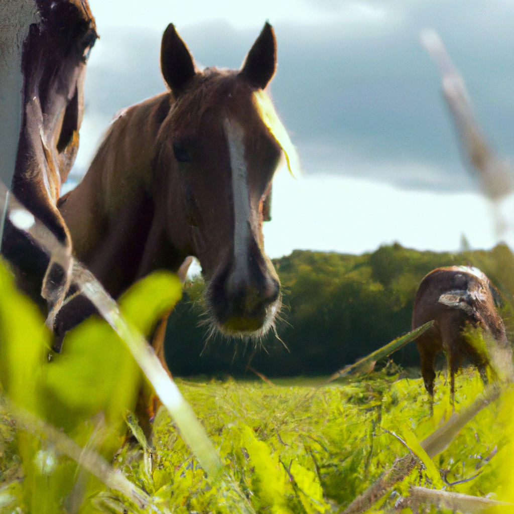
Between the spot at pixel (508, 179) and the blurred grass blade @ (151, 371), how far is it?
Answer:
Straight line: 27.3 centimetres.
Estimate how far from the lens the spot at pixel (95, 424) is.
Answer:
The spot at pixel (95, 424) sits about 52.8 centimetres away.
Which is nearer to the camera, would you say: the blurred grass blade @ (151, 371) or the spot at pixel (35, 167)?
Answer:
That would be the blurred grass blade @ (151, 371).
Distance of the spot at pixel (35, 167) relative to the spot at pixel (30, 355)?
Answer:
My estimate is 26.4 centimetres.
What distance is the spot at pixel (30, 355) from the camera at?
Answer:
Its depth is about 50.0 centimetres.
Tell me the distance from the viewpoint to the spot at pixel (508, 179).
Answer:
Roughly 44.2 centimetres.
